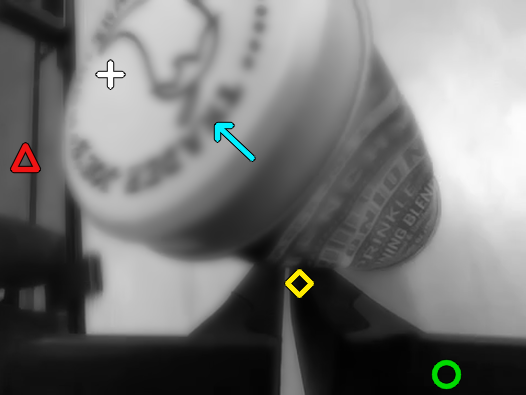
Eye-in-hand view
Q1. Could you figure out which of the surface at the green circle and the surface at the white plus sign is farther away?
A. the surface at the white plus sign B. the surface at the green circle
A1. A

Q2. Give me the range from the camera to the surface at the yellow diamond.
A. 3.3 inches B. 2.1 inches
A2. A

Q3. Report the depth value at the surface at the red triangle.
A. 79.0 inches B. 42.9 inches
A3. A

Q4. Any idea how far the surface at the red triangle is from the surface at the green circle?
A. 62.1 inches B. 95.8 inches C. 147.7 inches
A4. B

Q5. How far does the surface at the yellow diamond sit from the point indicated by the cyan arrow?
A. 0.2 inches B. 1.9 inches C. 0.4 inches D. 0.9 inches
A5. B

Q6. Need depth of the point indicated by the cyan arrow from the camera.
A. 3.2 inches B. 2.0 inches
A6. B

